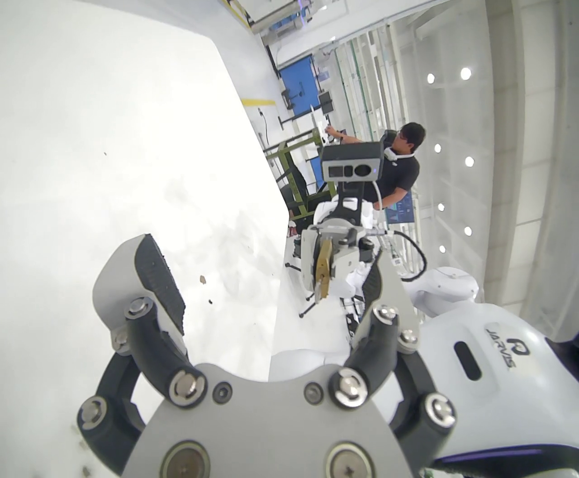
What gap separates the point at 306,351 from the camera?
1.756ft

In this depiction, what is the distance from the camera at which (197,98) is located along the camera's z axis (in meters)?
0.414

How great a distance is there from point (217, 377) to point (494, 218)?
18.610ft

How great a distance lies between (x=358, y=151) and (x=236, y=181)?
31.3cm

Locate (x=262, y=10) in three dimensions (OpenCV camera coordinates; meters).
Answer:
(-0.200, -4.151, 3.616)

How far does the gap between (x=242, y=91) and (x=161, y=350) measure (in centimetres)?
339.8

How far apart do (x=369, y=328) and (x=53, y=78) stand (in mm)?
315

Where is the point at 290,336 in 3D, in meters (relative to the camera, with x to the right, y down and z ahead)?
(0.177, 1.006, 2.274)

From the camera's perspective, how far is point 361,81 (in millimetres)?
4533

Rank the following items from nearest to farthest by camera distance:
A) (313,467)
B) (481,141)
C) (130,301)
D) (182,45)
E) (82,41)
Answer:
1. (313,467)
2. (130,301)
3. (82,41)
4. (182,45)
5. (481,141)

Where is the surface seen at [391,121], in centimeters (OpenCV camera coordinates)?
(265.9, -269.2, 472.8)

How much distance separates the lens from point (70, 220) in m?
0.170

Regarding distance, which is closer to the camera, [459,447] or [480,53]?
[459,447]

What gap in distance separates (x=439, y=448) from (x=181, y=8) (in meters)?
2.927

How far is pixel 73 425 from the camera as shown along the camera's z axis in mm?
133

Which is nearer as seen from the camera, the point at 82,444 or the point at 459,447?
the point at 82,444

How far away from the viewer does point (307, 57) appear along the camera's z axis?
4.437 metres

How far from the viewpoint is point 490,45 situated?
2.712m

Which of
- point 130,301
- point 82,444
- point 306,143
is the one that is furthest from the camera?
point 306,143

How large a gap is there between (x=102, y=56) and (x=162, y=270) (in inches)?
12.05

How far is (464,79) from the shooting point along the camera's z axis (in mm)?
3310

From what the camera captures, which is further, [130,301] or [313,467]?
[130,301]

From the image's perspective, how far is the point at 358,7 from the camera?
3648mm
